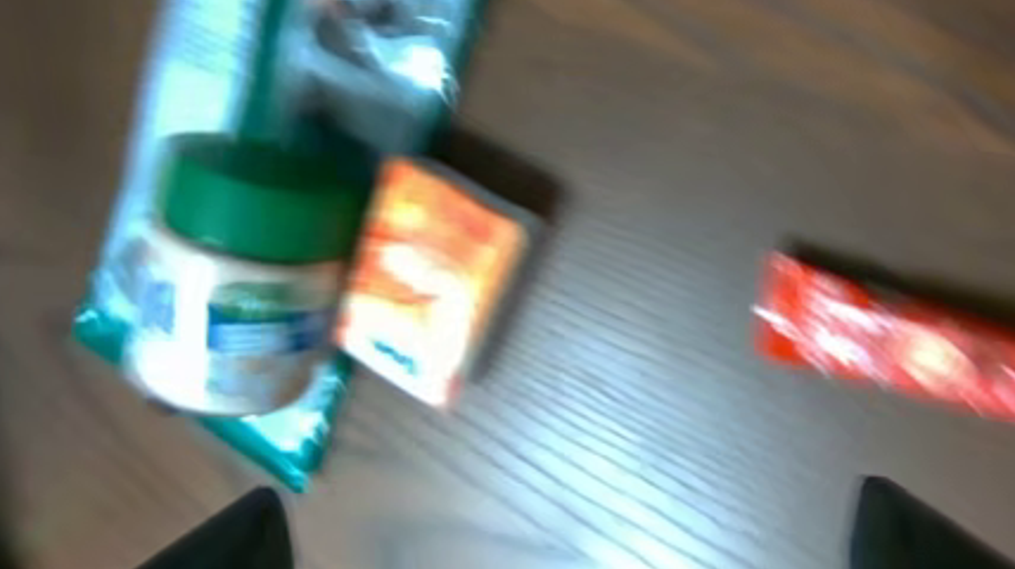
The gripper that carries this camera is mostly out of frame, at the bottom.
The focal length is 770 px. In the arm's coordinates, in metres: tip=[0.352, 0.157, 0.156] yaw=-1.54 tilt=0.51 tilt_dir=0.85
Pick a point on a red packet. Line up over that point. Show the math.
Red packet: at (840, 330)
Spot straight below the gripper: (756, 338)
Gap right in the image ≈ 0.026 m
Gap up in the image ≈ 0.005 m
Image right, in the arm's axes = (cos(yaw), sin(yaw)) = (cos(-1.54), sin(-1.54)) = (0.031, -1.000)
Image up, in the arm's axes = (-sin(yaw), cos(yaw)) = (1.000, 0.031)
Move = gap right · image right + gap up · image up = 0.026 · (0.031, -1.000) + 0.005 · (1.000, 0.031) = (0.006, -0.026) m
Target = tip + move = (0.352, 0.157) + (0.006, -0.026) = (0.358, 0.131) m
Distance to move = √(0.006² + (-0.026)²) = 0.027 m
Lined up before moving (within 0.02 m)? 0.027 ≥ 0.02, so no
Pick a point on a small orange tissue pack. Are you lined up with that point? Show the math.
Small orange tissue pack: at (447, 240)
Spot straight below the gripper: (756, 338)
Gap right in the image ≈ -0.098 m
Gap up in the image ≈ 0.031 m
Image right, in the arm's axes = (cos(yaw), sin(yaw)) = (cos(-1.54), sin(-1.54)) = (0.031, -1.000)
Image up, in the arm's axes = (-sin(yaw), cos(yaw)) = (1.000, 0.031)
Move = gap right · image right + gap up · image up = -0.098 · (0.031, -1.000) + 0.031 · (1.000, 0.031) = (0.028, 0.099) m
Target = tip + move = (0.352, 0.157) + (0.028, 0.099) = (0.380, 0.256) m
Distance to move = √(0.028² + 0.099²) = 0.103 m
Lined up (within 0.02 m)? 0.103 ≥ 0.02, so no
